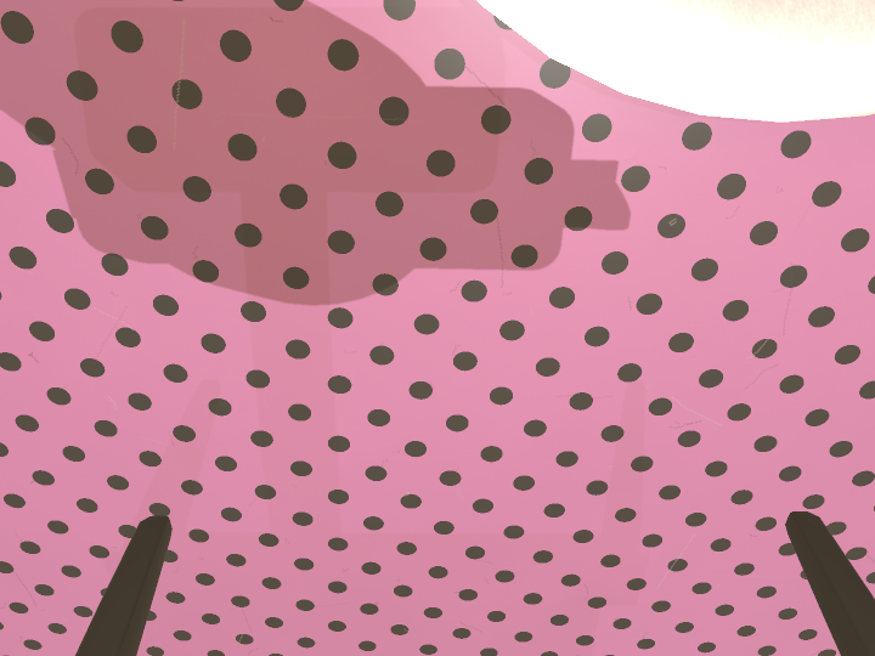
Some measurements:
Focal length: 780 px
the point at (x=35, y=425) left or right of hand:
Left
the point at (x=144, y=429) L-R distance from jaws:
10.3 cm to the left
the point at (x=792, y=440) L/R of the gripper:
Right
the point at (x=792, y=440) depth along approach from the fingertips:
9.6 cm
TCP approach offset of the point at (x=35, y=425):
10.3 cm
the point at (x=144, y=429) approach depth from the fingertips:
10.2 cm
